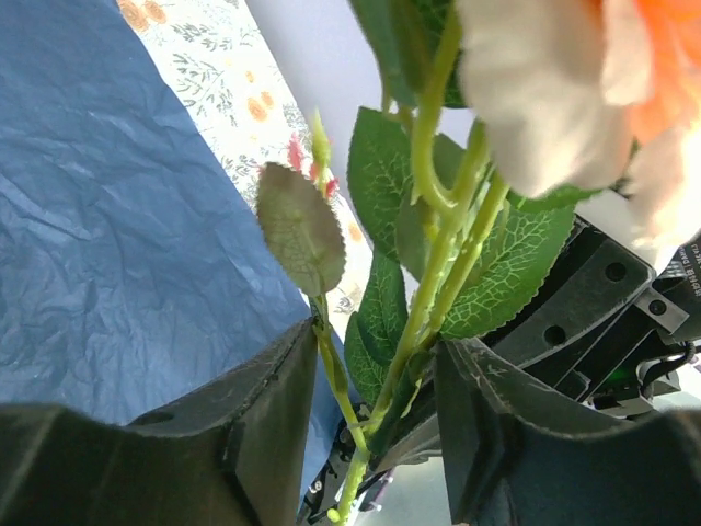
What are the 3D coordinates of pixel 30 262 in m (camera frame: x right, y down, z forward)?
(-0.232, 0.000, 0.358)

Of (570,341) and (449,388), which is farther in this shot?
(570,341)

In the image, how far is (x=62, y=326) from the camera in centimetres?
36.2

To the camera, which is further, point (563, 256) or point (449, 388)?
point (563, 256)

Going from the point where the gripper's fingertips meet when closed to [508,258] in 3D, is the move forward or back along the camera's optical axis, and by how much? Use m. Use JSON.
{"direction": "back", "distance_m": 0.033}

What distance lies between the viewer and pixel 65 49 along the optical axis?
1.460 ft

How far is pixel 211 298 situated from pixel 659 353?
39.1 centimetres

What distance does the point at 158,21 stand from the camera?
55.7cm

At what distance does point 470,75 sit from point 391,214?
5.2 centimetres

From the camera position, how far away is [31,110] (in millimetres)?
398

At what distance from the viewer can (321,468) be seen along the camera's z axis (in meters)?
0.50

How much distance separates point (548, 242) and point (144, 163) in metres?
0.45

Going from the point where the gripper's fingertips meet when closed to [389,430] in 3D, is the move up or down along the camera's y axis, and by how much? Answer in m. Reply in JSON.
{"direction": "down", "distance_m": 0.033}

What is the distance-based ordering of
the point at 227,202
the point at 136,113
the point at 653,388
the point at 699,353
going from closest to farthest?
1. the point at 653,388
2. the point at 699,353
3. the point at 136,113
4. the point at 227,202

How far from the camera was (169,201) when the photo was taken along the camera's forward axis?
1.589 feet

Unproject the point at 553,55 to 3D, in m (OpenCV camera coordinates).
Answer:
(0.029, -0.029, 0.065)

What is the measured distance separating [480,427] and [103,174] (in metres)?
0.44

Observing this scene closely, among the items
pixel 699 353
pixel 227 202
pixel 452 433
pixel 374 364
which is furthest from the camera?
pixel 227 202

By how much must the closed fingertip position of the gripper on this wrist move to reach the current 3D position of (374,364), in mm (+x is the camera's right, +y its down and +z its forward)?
(-1, 12, 2)

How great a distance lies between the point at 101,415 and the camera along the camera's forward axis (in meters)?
0.36

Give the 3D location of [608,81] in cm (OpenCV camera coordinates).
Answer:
(3.7, -2.6, 6.5)

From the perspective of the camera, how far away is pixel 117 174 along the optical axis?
446mm

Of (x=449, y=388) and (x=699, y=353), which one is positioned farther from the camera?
(x=699, y=353)

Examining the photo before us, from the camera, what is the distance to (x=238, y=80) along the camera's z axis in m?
0.65

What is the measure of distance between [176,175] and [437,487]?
52.1cm

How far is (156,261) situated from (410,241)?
0.39 metres

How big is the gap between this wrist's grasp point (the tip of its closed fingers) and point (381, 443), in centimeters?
3.7
